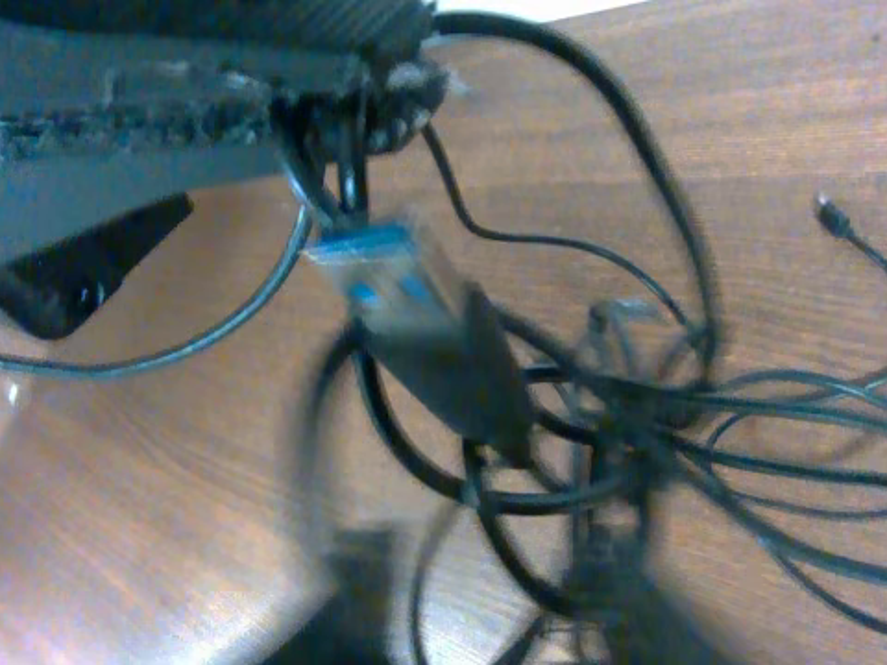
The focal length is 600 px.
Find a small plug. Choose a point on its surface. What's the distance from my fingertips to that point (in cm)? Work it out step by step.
Where the fingertips would meet: at (503, 551), depth: about 9.5 cm
Small plug: at (836, 222), depth: about 29.8 cm
Forward = object depth - fingertip depth = 29.8 - 9.5 = 20.3 cm
Right of the fingertips: about 16.6 cm
Down from the fingertips: about -8.9 cm
Straight-line distance = sqrt(forward^2 + right^2 + down^2) = sqrt(20.3^2 + 16.6^2 + (-8.9)^2) = 27.7 cm
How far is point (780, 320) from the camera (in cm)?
29.6
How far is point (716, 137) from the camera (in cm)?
35.3
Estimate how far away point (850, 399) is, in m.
0.267
